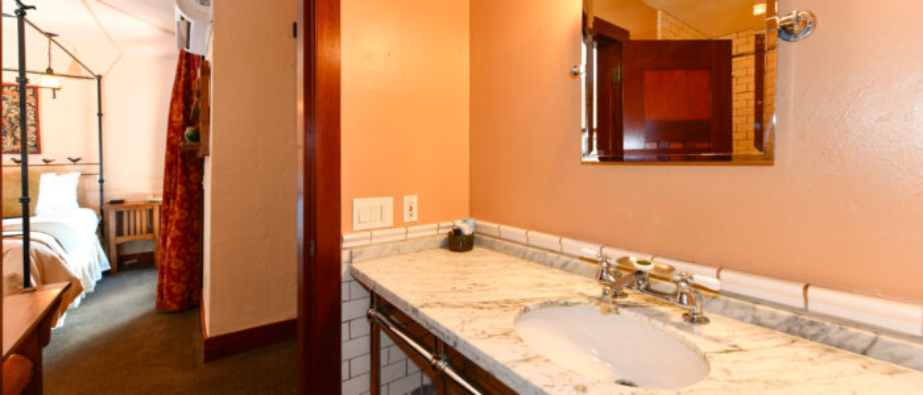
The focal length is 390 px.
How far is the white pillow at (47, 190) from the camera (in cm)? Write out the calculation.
Edges: (49, 172), (39, 213)
Real span ≈ 40.4 cm
Span in the image = √((49 − 39)² + (213 − 172)²) = 42 px
Distance from the camera = focal length × real span ÷ span in the image = 390 × 40.4 ÷ 42 = 375.1 cm
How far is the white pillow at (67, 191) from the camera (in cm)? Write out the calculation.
Edges: (68, 172), (66, 209)
Real span ≈ 37.0 cm
Span in the image = √((68 − 66)² + (209 − 172)²) = 37 px
Distance from the camera = focal length × real span ÷ span in the image = 390 × 37.0 ÷ 37 = 390.0 cm
